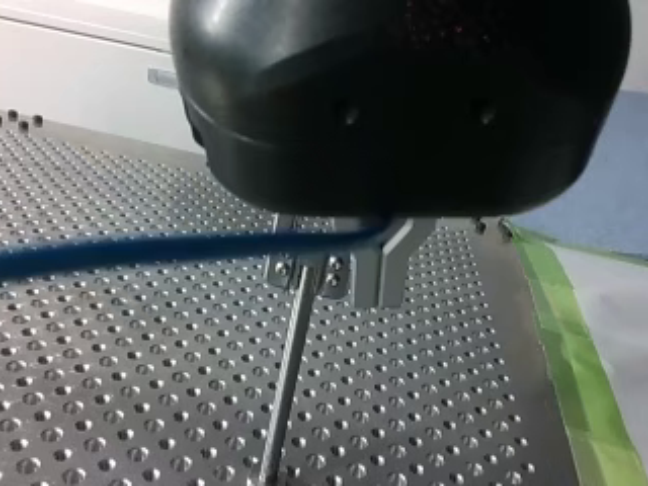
**So which is further, the spot at (586,191) or the post at (288,385)?
a: the post at (288,385)
b: the spot at (586,191)**
b

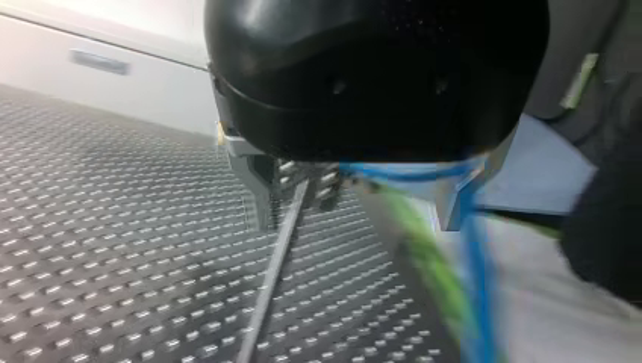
**So which is further, the thin post at (273,273) or the spot at (105,194)?
a: the thin post at (273,273)
b: the spot at (105,194)**
b

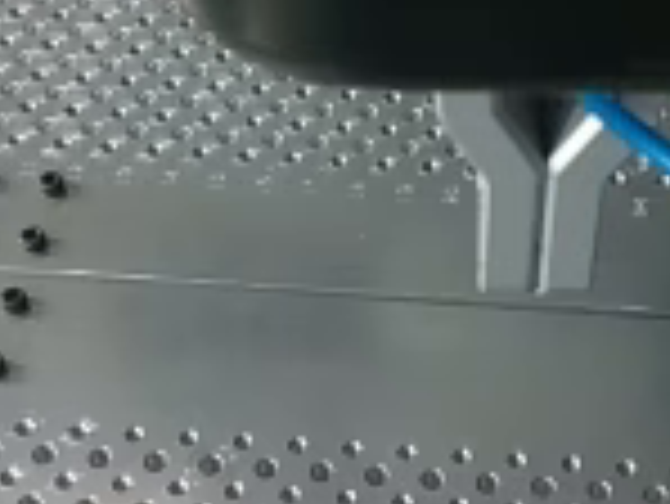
**So which is further, the spot at (245,483) or the spot at (649,195)?
a: the spot at (649,195)
b: the spot at (245,483)**
a

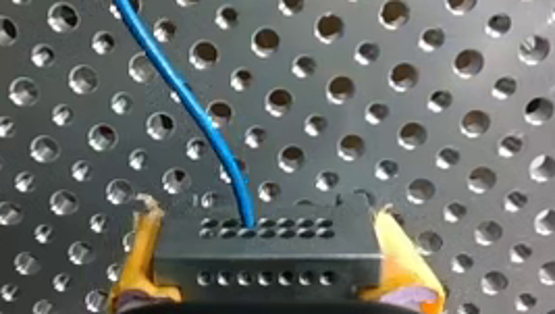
**So which is further, the grey connector at (267,248) or the spot at (452,288)?
a: the spot at (452,288)
b: the grey connector at (267,248)**
a

